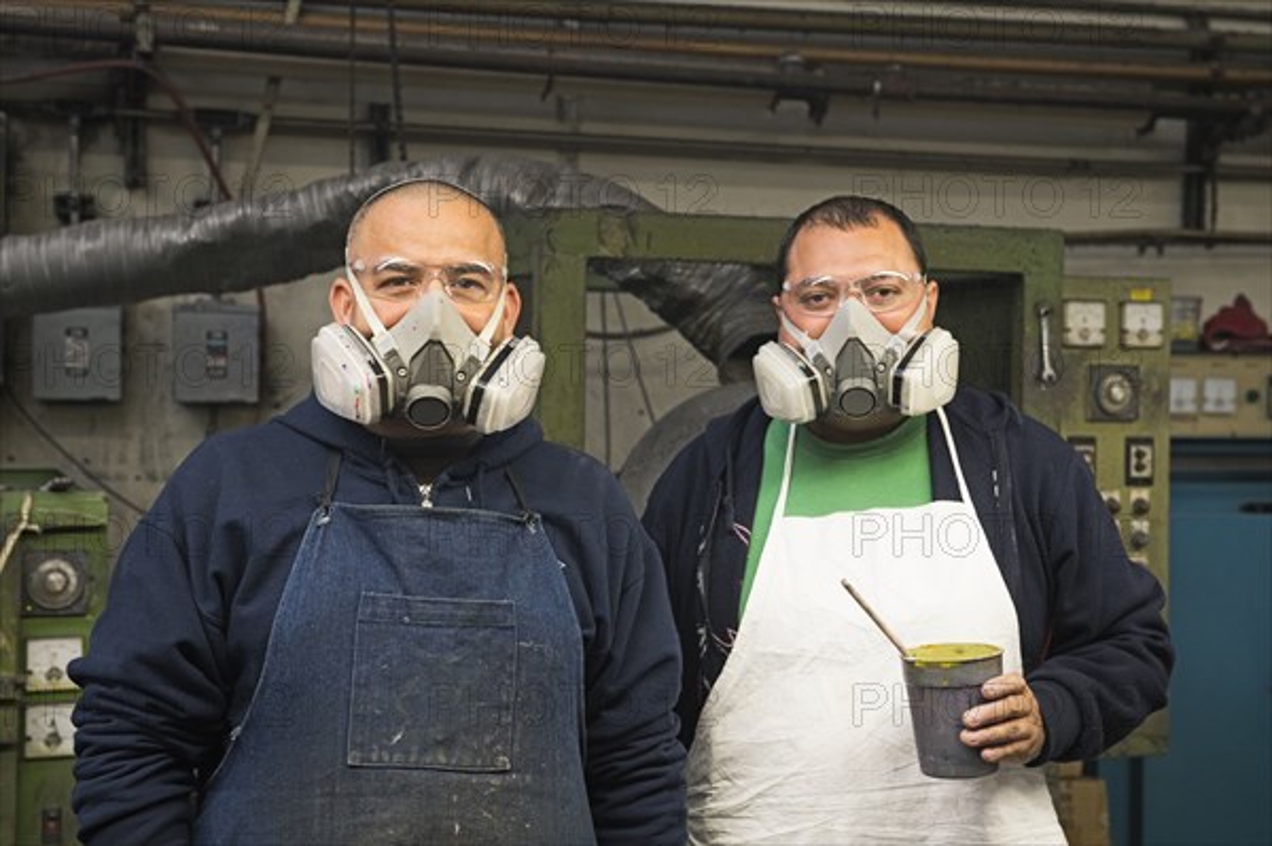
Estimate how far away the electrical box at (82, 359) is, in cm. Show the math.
Edge pixels: (78, 308), (77, 402)
Real size ≈ 24.2 cm
Apparent size = sqrt((78 - 77)^2 + (402 - 308)^2) = 94 px
Focal length ≈ 1440 px
Depth = focal length * real size / apparent size = 1440 * 24.2 / 94 = 370.7 cm
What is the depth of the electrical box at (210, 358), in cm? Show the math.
Edge pixels: (215, 300), (215, 404)
Real size ≈ 27.4 cm
Apparent size = 404 - 300 = 104 px
Depth = focal length * real size / apparent size = 1440 * 27.4 / 104 = 379.4 cm
